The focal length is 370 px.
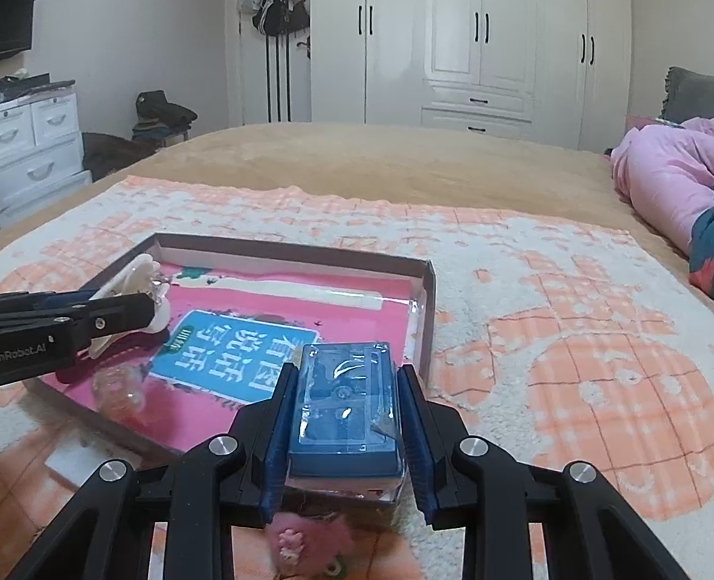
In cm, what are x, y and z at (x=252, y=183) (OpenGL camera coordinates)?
(-19.8, 20.0, -66.3)

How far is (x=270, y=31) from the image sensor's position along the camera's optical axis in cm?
255.9

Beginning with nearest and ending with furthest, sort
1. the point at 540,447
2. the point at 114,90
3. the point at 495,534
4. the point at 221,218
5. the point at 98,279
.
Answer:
the point at 495,534 → the point at 540,447 → the point at 98,279 → the point at 221,218 → the point at 114,90

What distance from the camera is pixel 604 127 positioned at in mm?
2088

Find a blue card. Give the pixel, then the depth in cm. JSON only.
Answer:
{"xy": [237, 353], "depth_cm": 26.8}

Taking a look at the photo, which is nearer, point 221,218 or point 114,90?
point 221,218

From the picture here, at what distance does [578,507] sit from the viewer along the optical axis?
0.051 m

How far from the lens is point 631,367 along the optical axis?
0.249 m

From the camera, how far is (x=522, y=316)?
31.3 cm

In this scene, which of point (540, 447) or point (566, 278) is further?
point (566, 278)

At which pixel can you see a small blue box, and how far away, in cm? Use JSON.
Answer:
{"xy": [345, 407], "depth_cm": 9.7}

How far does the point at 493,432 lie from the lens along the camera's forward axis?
8.24 inches

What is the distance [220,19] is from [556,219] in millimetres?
3452

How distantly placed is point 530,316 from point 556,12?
271.2 centimetres

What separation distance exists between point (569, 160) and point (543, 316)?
117.8cm

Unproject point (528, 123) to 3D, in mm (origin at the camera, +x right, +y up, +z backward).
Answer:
(1225, 1170, -2238)

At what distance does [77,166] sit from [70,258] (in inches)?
52.72

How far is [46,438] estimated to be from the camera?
17.7cm

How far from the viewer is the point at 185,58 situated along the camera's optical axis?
2276 mm
